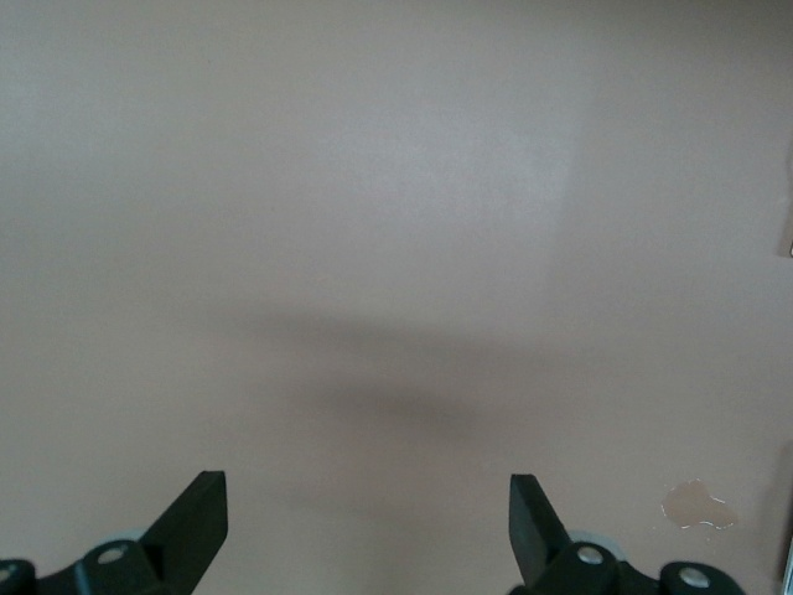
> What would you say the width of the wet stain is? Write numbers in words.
five centimetres
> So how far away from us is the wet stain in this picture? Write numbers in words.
fifty-six centimetres
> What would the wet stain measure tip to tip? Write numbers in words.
seven centimetres
